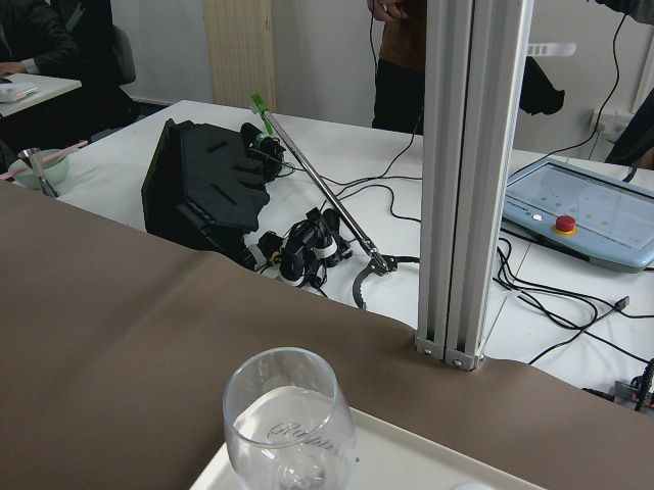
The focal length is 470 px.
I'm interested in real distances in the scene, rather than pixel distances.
The distance of pixel (x=560, y=52) from pixel (x=142, y=474) is about 0.490 metres.
Pixel (x=83, y=292) is at a depth of 0.654 metres.
In the real scene, pixel (x=123, y=259) and pixel (x=35, y=298) are separated by 0.124 metres, point to point.
